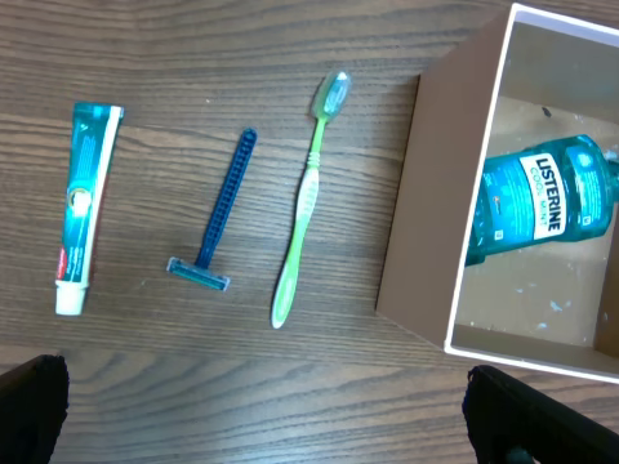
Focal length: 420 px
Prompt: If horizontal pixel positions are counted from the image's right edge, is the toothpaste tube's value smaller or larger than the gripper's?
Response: Larger.

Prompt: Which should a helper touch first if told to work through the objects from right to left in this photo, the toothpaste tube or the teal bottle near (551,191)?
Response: The teal bottle.

